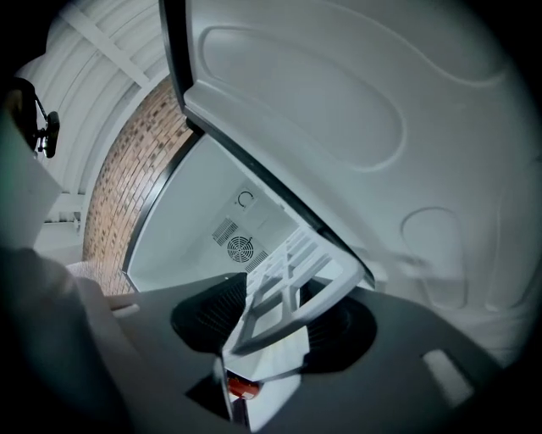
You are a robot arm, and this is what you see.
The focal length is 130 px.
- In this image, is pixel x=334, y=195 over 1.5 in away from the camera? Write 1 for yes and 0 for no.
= 1
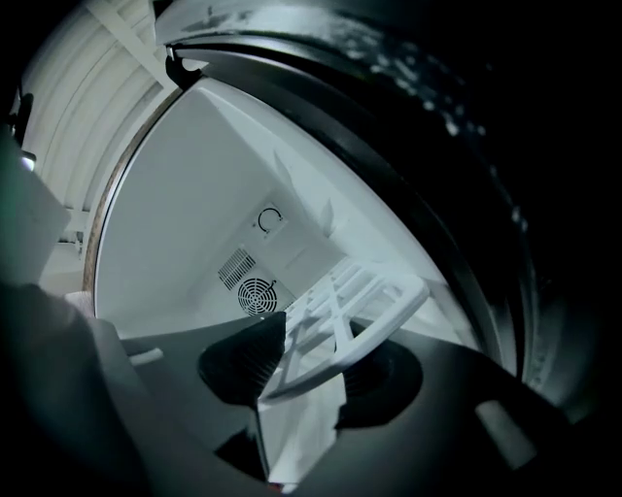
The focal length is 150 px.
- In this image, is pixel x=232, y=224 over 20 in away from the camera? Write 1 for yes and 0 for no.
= 0
